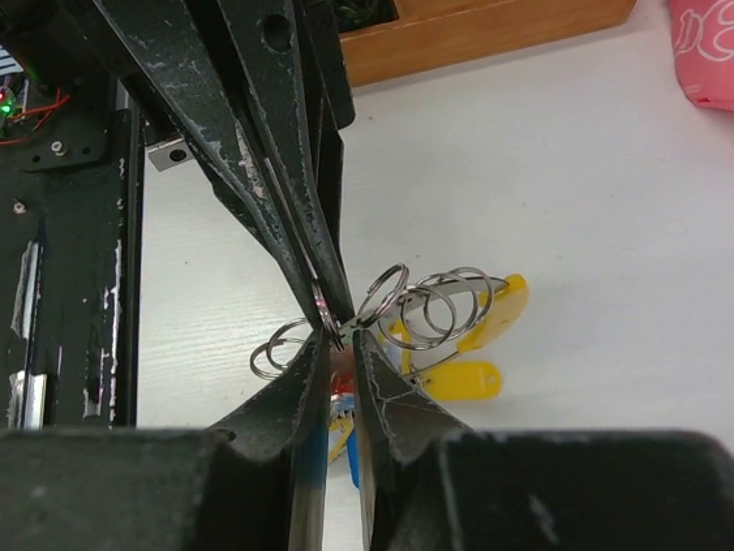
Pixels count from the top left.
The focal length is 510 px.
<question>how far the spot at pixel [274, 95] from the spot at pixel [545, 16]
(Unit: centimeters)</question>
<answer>They're about 31.1 cm apart.</answer>
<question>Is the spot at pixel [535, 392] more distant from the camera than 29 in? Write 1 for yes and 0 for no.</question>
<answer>0</answer>
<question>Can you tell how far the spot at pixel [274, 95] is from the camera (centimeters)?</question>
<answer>I'd estimate 13.1 cm.</answer>
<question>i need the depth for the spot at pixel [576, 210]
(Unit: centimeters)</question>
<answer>Looks like 34.2 cm.</answer>
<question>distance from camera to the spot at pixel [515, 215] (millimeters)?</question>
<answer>The spot at pixel [515, 215] sits about 344 mm away.</answer>
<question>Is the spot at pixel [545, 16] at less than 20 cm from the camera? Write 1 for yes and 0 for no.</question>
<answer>0</answer>
